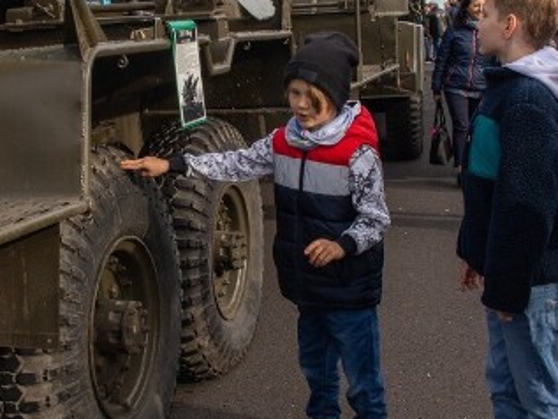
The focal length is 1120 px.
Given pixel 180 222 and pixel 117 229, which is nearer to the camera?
pixel 117 229

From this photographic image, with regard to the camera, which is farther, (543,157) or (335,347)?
(335,347)

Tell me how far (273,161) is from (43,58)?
940mm

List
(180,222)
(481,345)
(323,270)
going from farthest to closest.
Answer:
(481,345), (180,222), (323,270)

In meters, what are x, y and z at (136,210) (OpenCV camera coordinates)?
(-0.46, 0.00, 3.56)

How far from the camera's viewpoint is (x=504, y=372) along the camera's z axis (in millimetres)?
3410

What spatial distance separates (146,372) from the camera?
12.2ft

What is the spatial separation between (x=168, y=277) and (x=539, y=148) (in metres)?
1.41

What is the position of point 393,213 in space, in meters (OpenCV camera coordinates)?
(0.84, 0.03, 8.36)

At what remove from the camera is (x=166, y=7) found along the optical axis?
496cm

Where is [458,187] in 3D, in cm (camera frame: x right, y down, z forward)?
(149, -19, 948)

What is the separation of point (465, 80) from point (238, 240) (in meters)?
5.16

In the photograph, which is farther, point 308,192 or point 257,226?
point 257,226

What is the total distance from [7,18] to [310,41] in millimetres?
1350

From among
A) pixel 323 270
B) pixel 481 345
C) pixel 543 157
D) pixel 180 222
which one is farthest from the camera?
pixel 481 345

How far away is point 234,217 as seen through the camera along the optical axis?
195 inches

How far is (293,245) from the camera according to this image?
11.7ft

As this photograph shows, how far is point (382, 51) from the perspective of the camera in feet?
26.8

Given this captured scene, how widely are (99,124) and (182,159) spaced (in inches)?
17.4

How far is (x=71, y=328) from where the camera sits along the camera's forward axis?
3090 millimetres

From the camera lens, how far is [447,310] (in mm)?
5778

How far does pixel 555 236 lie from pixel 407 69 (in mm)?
5994

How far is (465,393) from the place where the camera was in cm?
452
